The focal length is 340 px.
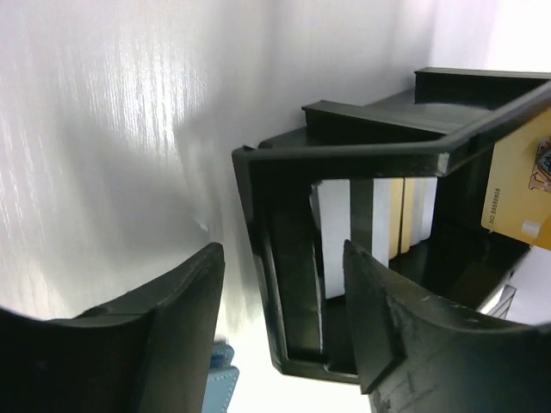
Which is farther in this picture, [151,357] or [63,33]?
[63,33]

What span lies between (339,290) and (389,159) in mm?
107

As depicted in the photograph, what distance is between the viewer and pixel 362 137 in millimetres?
133

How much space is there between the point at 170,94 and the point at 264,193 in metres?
0.050

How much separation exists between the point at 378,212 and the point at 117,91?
132 mm

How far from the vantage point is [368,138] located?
130 mm

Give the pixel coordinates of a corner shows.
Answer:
(219, 387)

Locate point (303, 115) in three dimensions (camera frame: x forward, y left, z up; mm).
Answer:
(164, -11, 45)

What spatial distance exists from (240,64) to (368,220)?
3.87 inches

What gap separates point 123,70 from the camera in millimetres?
109

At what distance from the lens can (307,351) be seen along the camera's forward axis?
0.162 metres

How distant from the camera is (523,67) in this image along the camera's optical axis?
12.40 inches

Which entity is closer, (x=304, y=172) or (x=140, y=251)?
(x=304, y=172)

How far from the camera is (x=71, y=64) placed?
0.327ft

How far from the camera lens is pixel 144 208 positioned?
5.08 inches

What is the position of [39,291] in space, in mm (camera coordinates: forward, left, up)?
(115, 83, -29)

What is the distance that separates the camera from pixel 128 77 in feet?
0.363
